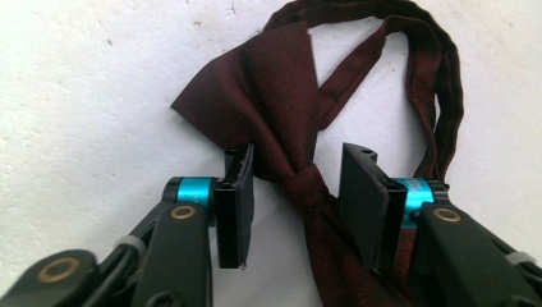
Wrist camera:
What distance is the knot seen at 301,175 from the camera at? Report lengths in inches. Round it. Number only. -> 4
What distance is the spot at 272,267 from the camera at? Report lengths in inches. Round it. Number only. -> 4
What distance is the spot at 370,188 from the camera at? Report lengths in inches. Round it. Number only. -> 3
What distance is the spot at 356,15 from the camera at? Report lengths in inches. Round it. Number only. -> 5
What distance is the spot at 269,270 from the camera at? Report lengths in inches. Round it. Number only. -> 4
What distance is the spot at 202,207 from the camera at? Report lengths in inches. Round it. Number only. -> 3
